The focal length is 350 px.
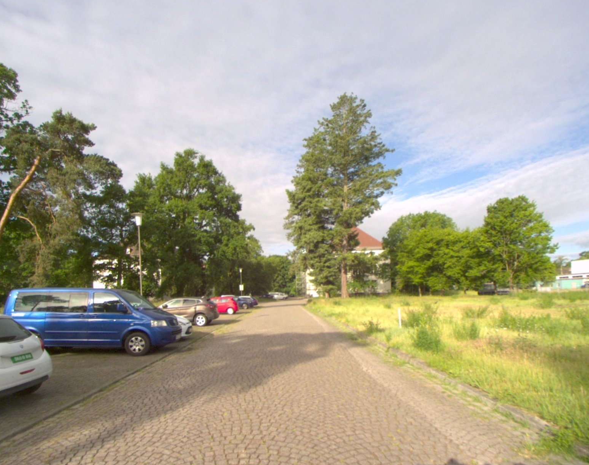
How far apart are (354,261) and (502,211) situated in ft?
57.3

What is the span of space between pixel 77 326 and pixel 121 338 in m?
1.51

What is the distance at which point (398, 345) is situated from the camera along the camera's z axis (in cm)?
944

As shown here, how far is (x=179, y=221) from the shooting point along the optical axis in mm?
73255

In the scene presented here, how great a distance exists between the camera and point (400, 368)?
7547 millimetres

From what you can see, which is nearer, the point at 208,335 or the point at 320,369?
the point at 320,369

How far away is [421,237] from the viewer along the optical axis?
56.2 metres

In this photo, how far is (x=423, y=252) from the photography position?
175 feet

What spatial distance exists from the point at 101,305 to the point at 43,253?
1087 inches

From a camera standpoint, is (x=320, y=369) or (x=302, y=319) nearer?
(x=320, y=369)

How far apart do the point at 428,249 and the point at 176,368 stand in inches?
2025

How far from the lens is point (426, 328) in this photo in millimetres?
10431

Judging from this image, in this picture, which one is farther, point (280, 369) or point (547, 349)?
point (547, 349)

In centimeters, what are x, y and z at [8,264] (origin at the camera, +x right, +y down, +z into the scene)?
(-3116, 347, 3742)

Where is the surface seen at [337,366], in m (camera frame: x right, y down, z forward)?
(0.99, 3.06, 7.56)

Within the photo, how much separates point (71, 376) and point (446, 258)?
165ft

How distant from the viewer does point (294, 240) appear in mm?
57074

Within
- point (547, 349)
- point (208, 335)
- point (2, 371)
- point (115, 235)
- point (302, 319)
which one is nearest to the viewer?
point (2, 371)

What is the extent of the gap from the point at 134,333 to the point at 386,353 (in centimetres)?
688

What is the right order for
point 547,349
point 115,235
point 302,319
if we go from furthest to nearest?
point 115,235
point 302,319
point 547,349

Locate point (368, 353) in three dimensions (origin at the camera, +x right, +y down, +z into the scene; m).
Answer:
(2.16, 3.47, 9.62)

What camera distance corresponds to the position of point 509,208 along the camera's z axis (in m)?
39.7

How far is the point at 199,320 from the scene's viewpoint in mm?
17969
